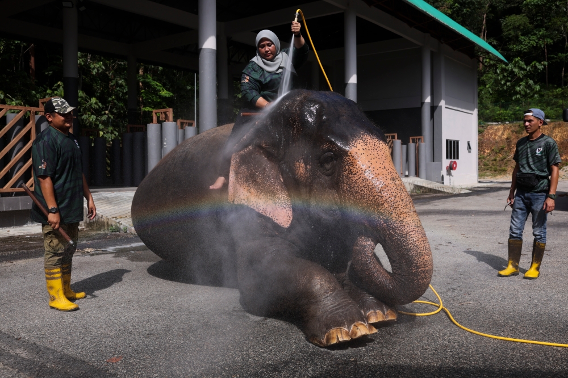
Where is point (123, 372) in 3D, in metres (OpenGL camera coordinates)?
(-0.91, -1.03, -2.83)

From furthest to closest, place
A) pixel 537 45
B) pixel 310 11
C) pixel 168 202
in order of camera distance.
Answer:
pixel 537 45 > pixel 310 11 > pixel 168 202

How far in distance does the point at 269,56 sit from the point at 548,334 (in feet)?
10.1

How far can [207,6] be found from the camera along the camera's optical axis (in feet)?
39.9

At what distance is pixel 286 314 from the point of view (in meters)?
3.53

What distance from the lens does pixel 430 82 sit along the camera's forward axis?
25.6 metres

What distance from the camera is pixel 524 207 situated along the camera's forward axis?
5.40 meters

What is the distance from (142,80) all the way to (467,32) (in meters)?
16.8

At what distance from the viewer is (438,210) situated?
12.6m

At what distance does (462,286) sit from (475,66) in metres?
27.8

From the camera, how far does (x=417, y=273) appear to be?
2.99m

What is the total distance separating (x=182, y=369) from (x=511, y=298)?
297cm

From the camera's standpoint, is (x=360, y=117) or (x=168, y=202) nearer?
(x=360, y=117)

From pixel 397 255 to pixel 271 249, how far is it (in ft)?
2.96

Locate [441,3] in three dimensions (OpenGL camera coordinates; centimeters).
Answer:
(1329, 1574, -4234)

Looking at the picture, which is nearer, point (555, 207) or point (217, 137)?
point (217, 137)

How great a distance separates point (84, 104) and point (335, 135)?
69.9 feet

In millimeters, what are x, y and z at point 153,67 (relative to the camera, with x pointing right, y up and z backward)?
(-8351, 7805, -32062)

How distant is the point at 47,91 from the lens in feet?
66.4

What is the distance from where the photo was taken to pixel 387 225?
118 inches

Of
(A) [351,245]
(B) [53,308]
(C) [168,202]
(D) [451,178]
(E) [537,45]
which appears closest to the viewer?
(A) [351,245]

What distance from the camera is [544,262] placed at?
19.4ft

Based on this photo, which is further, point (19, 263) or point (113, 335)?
point (19, 263)
